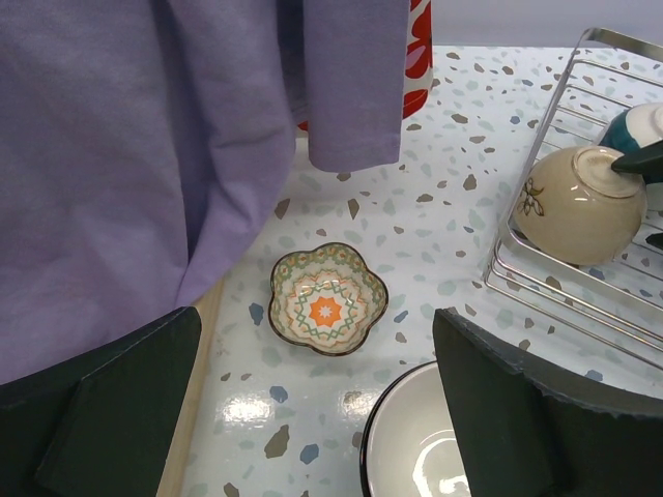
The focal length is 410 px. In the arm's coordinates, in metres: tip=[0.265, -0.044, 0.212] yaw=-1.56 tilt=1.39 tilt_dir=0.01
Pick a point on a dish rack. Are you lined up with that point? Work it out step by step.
Dish rack: at (611, 302)
Where the gripper would land, going straight down: (319, 415)
Error right in the picture ≈ 0.277 m
Error up in the picture ≈ 0.101 m
Picture right, in the arm's axes = (cos(yaw), sin(yaw)) = (cos(-1.56), sin(-1.56)) = (0.011, -1.000)
Picture up, in the arm's axes = (-sin(yaw), cos(yaw)) = (1.000, 0.011)
Move = error right × picture right + error up × picture up = 0.277 × (0.011, -1.000) + 0.101 × (1.000, 0.011) = (0.104, -0.276) m
Goal = tip + move = (0.265, -0.044) + (0.104, -0.276) = (0.369, -0.320) m
Length of the move = √(0.104² + (-0.276)²) = 0.295 m
Lined up (within 0.02 m)? 0.295 ≥ 0.02, so no
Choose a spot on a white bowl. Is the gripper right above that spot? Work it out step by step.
White bowl: at (410, 455)
Where the gripper would land, going straight down: (319, 415)
Error right in the picture ≈ 0.058 m
Error up in the picture ≈ -0.035 m
Picture right, in the arm's axes = (cos(yaw), sin(yaw)) = (cos(-1.56), sin(-1.56)) = (0.011, -1.000)
Picture up, in the arm's axes = (-sin(yaw), cos(yaw)) = (1.000, 0.011)
Move = error right × picture right + error up × picture up = 0.058 × (0.011, -1.000) + (-0.035) × (1.000, 0.011) = (-0.034, -0.058) m
Goal = tip + move = (0.265, -0.044) + (-0.034, -0.058) = (0.231, -0.102) m
Length of the move = √((-0.034)² + (-0.058)²) = 0.067 m
Lined up (within 0.02 m)? 0.067 ≥ 0.02, so no
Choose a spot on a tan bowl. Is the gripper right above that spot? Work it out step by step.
Tan bowl: at (578, 209)
Where the gripper would land, going straight down: (319, 415)
Error right in the picture ≈ 0.217 m
Error up in the picture ≈ 0.150 m
Picture right, in the arm's axes = (cos(yaw), sin(yaw)) = (cos(-1.56), sin(-1.56)) = (0.011, -1.000)
Picture up, in the arm's axes = (-sin(yaw), cos(yaw)) = (1.000, 0.011)
Move = error right × picture right + error up × picture up = 0.217 × (0.011, -1.000) + 0.150 × (1.000, 0.011) = (0.152, -0.215) m
Goal = tip + move = (0.265, -0.044) + (0.152, -0.215) = (0.417, -0.259) m
Length of the move = √(0.152² + (-0.215)²) = 0.263 m
Lined up (within 0.02 m)? 0.263 ≥ 0.02, so no
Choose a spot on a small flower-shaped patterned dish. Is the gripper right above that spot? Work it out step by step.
Small flower-shaped patterned dish: at (327, 302)
Where the gripper would land, going straight down: (319, 415)
Error right in the picture ≈ 0.006 m
Error up in the picture ≈ 0.094 m
Picture right, in the arm's axes = (cos(yaw), sin(yaw)) = (cos(-1.56), sin(-1.56)) = (0.011, -1.000)
Picture up, in the arm's axes = (-sin(yaw), cos(yaw)) = (1.000, 0.011)
Move = error right × picture right + error up × picture up = 0.006 × (0.011, -1.000) + 0.094 × (1.000, 0.011) = (0.094, -0.005) m
Goal = tip + move = (0.265, -0.044) + (0.094, -0.005) = (0.359, -0.049) m
Length of the move = √(0.094² + (-0.005)²) = 0.094 m
Lined up (within 0.02 m)? 0.094 ≥ 0.02, so no
